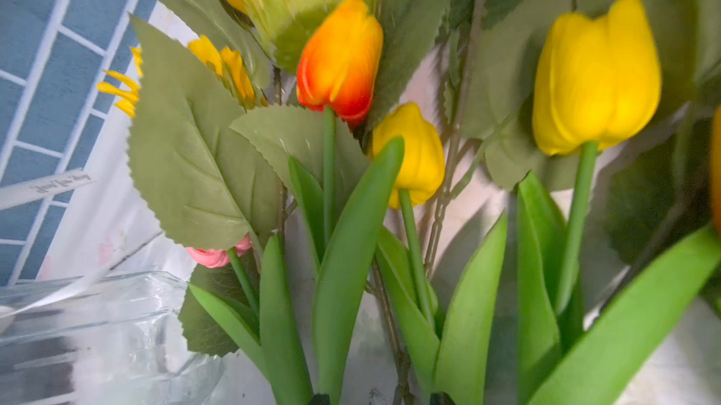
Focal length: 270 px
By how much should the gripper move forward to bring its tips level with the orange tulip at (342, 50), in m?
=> 0.056 meters from the fingertips.
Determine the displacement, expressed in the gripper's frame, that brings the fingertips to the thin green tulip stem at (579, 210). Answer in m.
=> It's 0.068 meters to the right, 0.055 meters up and 0.024 meters forward in the gripper's frame.
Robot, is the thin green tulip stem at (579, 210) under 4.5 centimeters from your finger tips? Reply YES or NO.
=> NO.
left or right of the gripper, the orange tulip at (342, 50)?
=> Left, I think.
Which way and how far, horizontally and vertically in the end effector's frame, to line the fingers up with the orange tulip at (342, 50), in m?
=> The sideways and vertical offset from the gripper's axis to the orange tulip at (342, 50) is 0.013 meters to the left and 0.102 meters up.
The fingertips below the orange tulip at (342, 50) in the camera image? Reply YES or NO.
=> YES.
